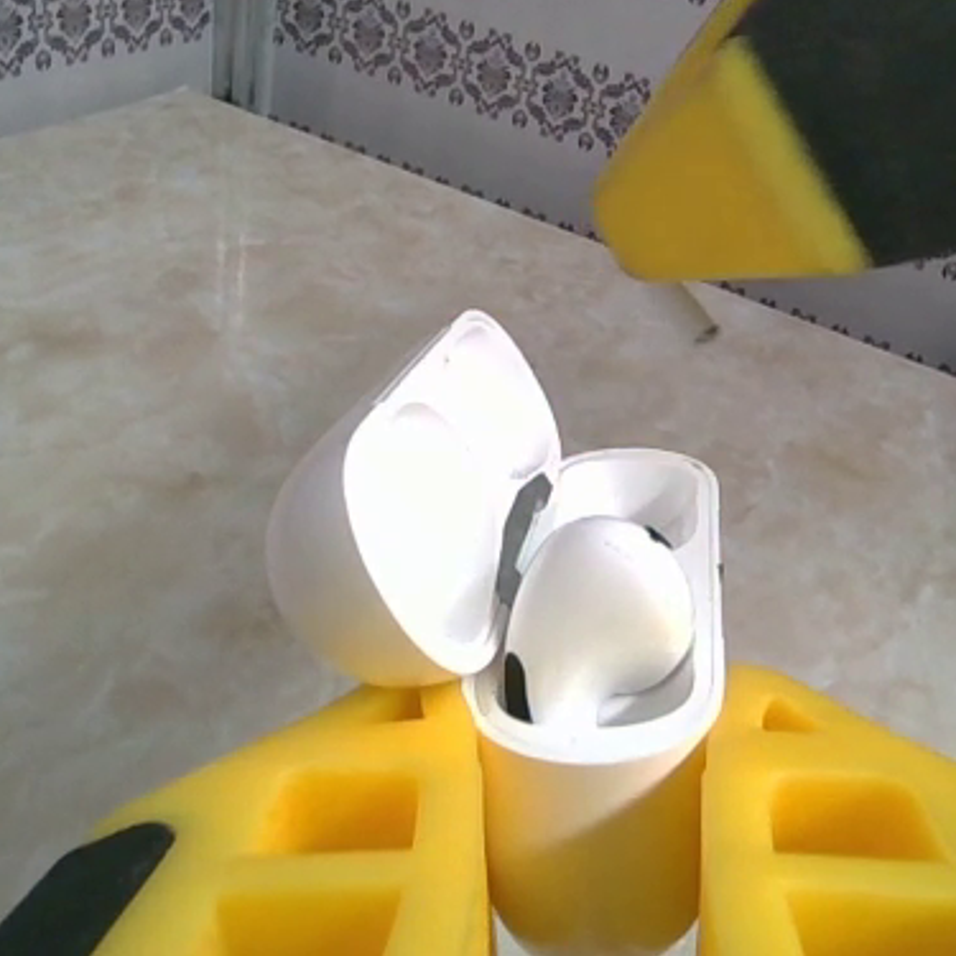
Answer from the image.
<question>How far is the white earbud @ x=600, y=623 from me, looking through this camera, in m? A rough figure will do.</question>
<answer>The white earbud @ x=600, y=623 sits about 0.08 m away.</answer>
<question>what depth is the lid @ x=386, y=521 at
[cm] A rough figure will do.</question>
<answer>It's roughly 8 cm from the lens.</answer>
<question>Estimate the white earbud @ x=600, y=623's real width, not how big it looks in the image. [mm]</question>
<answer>I'd say 15 mm.</answer>
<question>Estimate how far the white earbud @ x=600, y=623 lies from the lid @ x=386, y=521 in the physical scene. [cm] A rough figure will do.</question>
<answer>Just about 2 cm.</answer>
